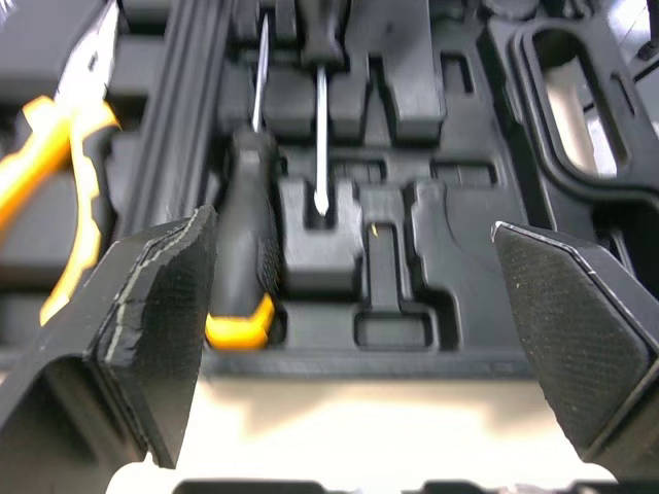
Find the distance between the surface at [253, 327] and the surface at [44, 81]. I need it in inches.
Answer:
5.5 inches
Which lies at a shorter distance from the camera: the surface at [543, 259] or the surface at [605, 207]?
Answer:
the surface at [543, 259]
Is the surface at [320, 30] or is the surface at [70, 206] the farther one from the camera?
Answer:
the surface at [320, 30]
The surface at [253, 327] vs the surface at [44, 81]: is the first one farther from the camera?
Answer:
no
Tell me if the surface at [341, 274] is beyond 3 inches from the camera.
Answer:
yes
